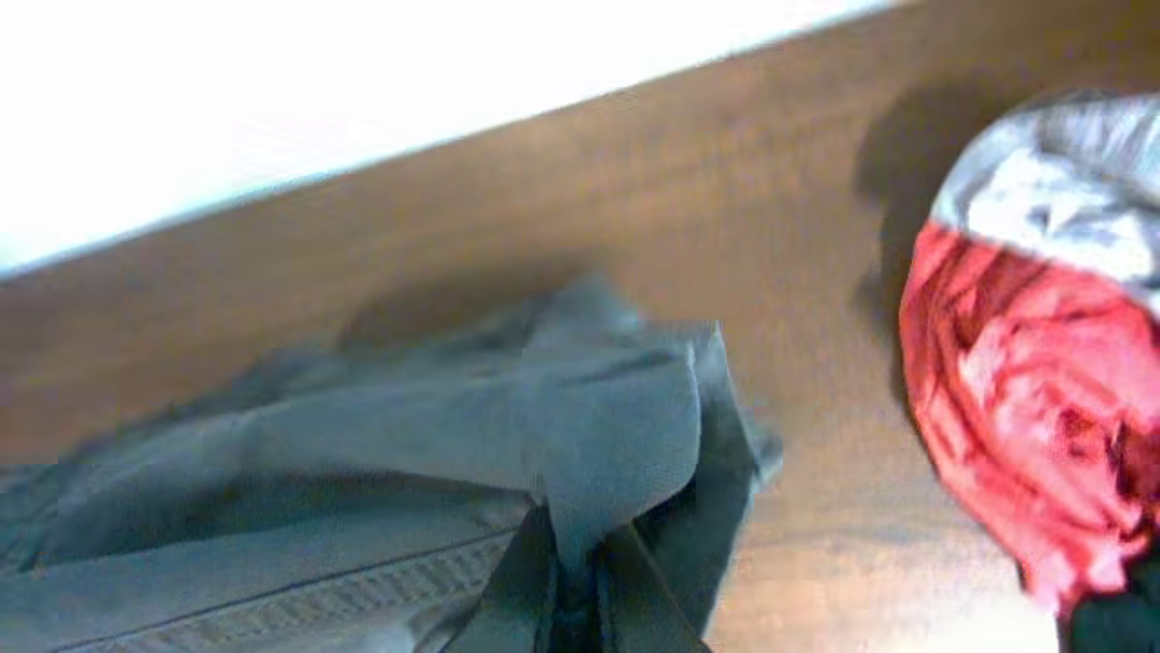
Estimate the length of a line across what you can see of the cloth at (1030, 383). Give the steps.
Real span ≈ 21.1 cm
Edges: (1030, 258), (1030, 592)
Span in the image = 592 − 258 = 334 px
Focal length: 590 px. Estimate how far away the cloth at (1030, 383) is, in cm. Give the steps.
Distance = focal length × real span ÷ span in the image = 590 × 21.1 ÷ 334 = 37.3 cm
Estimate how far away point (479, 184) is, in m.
0.55
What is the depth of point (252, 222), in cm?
60.4
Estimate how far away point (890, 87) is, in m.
0.47
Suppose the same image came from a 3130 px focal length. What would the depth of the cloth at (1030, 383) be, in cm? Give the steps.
Distance = focal length × real span ÷ span in the image = 3130 × 21.1 ÷ 334 = 197.7 cm
